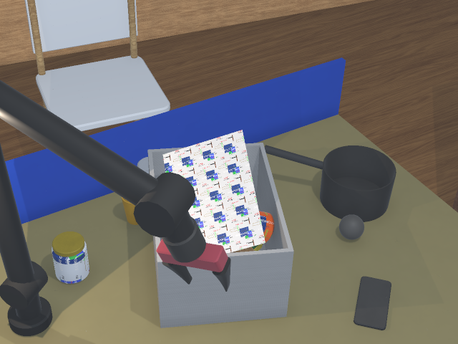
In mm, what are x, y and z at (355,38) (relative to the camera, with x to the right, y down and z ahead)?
(708, -748, 4212)

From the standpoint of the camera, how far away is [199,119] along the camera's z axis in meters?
2.162

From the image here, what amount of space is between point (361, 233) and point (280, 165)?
0.377 m

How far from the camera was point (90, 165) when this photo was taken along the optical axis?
126.2cm

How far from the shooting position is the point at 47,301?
1768mm

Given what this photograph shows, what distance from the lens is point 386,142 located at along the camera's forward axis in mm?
3456

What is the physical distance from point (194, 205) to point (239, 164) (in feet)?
0.475

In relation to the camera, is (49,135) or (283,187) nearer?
(49,135)

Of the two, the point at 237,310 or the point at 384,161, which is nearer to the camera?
the point at 237,310

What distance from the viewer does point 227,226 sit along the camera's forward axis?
1.739m

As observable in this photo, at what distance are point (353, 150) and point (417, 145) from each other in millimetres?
1402

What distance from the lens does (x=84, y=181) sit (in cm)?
206.7

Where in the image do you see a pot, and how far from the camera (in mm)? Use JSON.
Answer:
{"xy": [353, 175], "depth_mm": 2198}

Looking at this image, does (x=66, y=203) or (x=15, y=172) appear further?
(x=66, y=203)

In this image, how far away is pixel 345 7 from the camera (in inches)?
177.26

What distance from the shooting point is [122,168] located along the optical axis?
1253 millimetres

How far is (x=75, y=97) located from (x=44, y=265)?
1.090 metres

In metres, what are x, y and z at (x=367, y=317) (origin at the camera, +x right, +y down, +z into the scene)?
(0.329, 0.346, 1.786)

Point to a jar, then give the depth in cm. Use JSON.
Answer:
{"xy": [70, 257], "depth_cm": 179.8}
